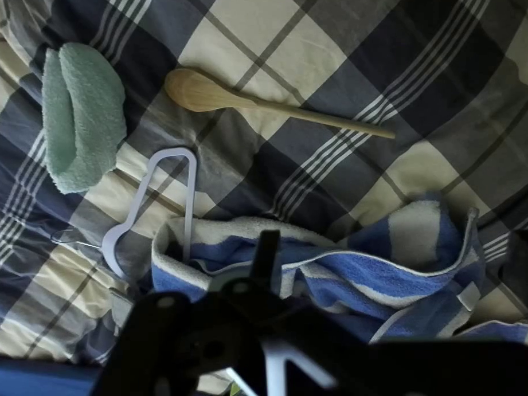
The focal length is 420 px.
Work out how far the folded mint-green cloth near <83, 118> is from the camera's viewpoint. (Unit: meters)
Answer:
It's roughly 0.51 m from the lens.
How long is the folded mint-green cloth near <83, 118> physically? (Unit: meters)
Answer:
close to 0.18 m
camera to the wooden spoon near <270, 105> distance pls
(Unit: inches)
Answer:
I'd estimate 21 in.
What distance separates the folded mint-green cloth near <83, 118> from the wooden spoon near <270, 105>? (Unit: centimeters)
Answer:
23 cm or so.
